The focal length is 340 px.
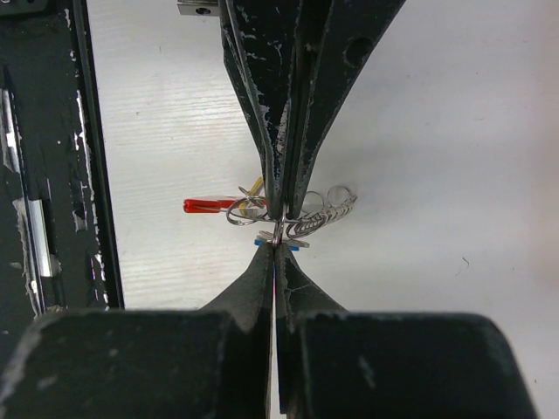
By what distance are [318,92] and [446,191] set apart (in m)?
0.227

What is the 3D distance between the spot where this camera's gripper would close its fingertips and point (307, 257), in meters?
0.152

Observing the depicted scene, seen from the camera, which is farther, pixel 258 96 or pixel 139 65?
pixel 139 65

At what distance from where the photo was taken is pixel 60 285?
0.997 ft

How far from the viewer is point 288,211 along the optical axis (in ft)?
0.478

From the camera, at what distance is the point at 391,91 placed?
0.938ft

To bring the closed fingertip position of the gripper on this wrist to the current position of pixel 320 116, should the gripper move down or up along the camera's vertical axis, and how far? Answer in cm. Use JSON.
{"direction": "up", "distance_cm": 4.8}

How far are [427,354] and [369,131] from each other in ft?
0.910

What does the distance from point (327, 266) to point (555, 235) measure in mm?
197

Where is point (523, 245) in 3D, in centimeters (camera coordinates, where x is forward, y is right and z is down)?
(29.2, 21.1, 3.0)

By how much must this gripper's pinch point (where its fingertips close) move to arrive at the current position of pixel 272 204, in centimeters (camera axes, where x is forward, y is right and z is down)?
(-0.7, -0.1, -1.9)

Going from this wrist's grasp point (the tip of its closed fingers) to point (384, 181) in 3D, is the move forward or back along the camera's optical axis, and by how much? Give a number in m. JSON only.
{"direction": "forward", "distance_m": 0.142}

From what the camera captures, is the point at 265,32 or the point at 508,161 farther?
the point at 508,161

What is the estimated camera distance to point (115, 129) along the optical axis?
29.5 centimetres

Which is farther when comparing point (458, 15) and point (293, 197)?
point (458, 15)

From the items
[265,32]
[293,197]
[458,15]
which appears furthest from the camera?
[458,15]

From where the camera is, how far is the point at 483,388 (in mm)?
29

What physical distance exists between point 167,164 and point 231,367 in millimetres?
278

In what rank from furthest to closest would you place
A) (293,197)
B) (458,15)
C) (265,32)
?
1. (458,15)
2. (293,197)
3. (265,32)

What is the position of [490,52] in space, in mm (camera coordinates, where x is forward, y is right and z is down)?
(282, 176, -132)

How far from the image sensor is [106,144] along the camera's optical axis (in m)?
0.296

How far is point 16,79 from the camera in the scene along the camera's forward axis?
29.1 cm

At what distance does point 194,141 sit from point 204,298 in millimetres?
138

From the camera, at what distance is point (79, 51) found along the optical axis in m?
0.290

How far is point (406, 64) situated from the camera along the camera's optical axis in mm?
284

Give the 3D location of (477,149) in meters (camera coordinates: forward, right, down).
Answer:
(0.287, 0.168, -0.052)

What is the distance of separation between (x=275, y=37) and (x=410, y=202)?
235 mm
